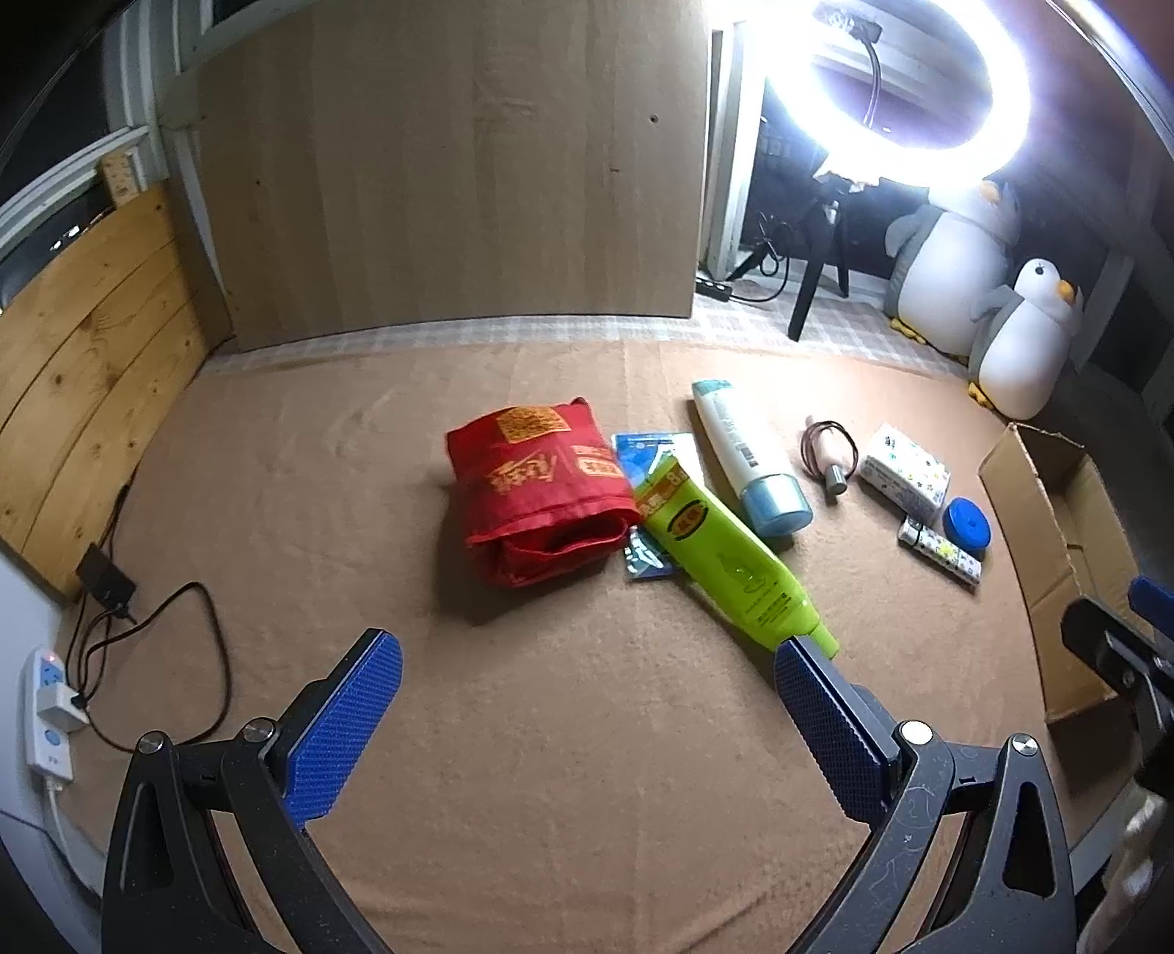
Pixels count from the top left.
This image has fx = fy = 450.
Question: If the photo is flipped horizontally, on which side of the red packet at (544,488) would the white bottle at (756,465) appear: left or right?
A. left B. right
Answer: A.

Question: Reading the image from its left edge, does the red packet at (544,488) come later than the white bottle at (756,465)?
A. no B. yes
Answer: A.

